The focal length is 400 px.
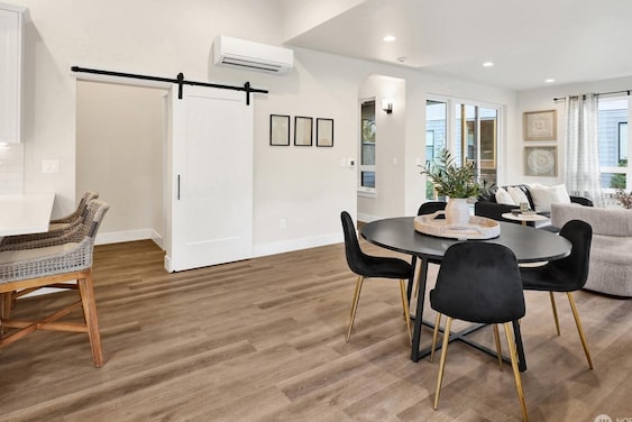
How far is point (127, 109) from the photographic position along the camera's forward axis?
18.9ft

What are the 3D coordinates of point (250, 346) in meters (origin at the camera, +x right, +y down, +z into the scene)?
(-0.42, 0.87, 2.62)

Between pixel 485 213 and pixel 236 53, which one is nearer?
pixel 236 53

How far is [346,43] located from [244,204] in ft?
7.48

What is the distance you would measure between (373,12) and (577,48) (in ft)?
10.3

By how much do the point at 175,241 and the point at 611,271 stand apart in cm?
414

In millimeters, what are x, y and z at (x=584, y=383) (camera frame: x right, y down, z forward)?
(1445, 927, 2150)

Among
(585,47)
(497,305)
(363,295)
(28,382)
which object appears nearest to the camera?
(497,305)

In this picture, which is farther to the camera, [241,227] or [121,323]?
[241,227]

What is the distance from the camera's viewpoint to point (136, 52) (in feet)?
12.9

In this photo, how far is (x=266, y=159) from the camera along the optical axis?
4921mm

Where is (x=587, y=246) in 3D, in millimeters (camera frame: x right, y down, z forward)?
(1529, 198, 2235)

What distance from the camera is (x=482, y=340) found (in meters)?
2.68

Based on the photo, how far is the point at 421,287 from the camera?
7.78 ft

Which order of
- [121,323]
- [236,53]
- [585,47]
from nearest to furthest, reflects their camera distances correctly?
[121,323] → [236,53] → [585,47]

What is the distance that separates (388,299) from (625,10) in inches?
136

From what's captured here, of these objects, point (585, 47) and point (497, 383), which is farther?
point (585, 47)

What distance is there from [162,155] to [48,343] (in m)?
3.23

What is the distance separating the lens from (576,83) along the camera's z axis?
24.6 feet

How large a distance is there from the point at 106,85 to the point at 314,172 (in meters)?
3.13

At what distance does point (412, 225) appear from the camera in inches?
111

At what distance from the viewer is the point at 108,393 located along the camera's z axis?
210 cm

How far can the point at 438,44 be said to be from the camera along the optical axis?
477 centimetres
